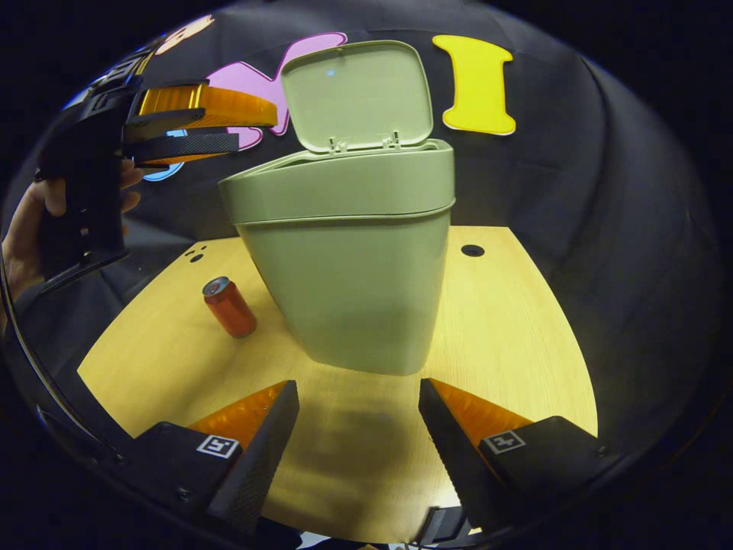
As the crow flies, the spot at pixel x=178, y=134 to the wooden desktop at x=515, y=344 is ninety centimetres.
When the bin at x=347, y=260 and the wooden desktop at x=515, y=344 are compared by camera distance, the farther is the wooden desktop.
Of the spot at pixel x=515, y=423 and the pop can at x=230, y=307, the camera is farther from the pop can at x=230, y=307.
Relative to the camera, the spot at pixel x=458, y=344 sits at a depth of thirty-three centimetres.
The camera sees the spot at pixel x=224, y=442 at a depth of six centimetres.
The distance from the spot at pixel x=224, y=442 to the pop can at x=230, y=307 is thirty-four centimetres.
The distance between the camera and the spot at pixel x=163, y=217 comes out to sixty-five centimetres.
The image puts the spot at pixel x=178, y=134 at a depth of thirty-nine centimetres.
